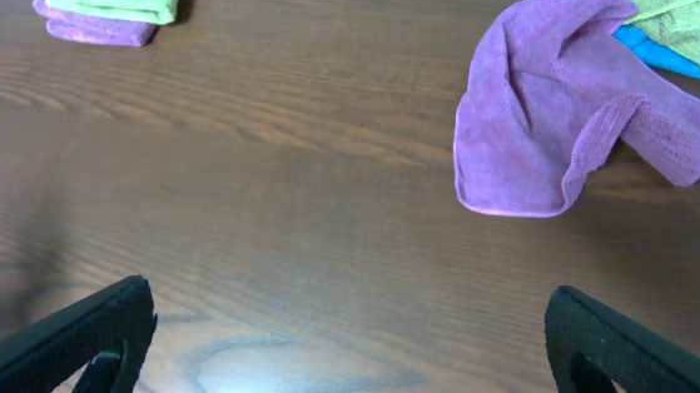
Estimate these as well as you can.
How far ahead, along the approach direction, is the cloth seen at (544,49) from the gripper fingers? Report lengths in centimetres. Answer: About 29 centimeters
On which side, left or right, of the fingers is the cloth seen at (544,49)? Answer: Right
As the gripper's camera sees it, which way, up or down, to aim at the cloth seen at (544,49)? Answer: Up
